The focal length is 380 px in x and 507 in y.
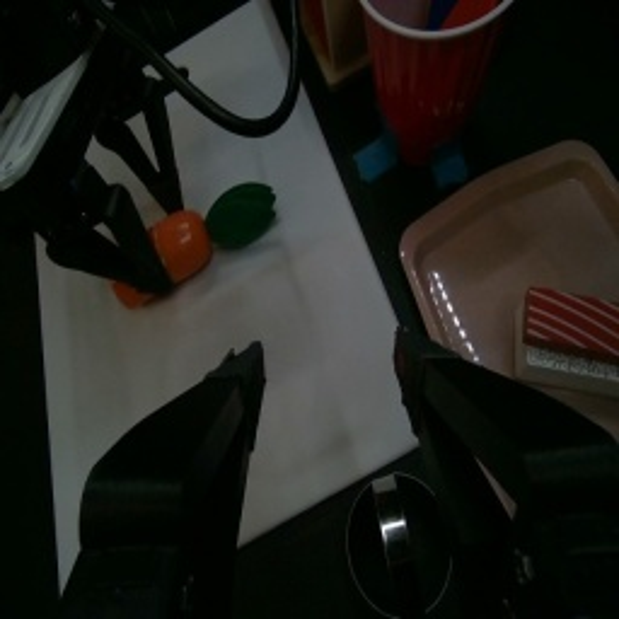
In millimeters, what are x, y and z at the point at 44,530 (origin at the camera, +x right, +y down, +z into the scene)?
(-190, 119, 270)

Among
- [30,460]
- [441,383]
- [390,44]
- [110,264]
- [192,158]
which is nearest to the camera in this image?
[441,383]

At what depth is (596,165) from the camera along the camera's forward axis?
0.253 meters

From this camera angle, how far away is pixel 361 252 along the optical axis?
28.1 cm

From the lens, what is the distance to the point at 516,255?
256mm

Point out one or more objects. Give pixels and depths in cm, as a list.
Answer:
- white sheet [291, 317]: 27.8 cm

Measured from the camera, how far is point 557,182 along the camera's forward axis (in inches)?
10.39

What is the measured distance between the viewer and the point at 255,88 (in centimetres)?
35.3

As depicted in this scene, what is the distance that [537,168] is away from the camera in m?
0.261

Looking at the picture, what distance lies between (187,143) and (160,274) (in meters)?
0.122

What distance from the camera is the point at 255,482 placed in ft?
0.816

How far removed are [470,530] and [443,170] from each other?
230 millimetres

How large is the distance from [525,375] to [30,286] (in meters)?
0.406

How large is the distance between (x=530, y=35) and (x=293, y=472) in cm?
32.2

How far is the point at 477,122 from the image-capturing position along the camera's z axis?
0.296 metres

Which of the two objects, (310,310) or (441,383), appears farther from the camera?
(310,310)

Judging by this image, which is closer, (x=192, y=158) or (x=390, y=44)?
(x=390, y=44)

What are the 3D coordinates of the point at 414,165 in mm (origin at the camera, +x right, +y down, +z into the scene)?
(82, -84, 294)
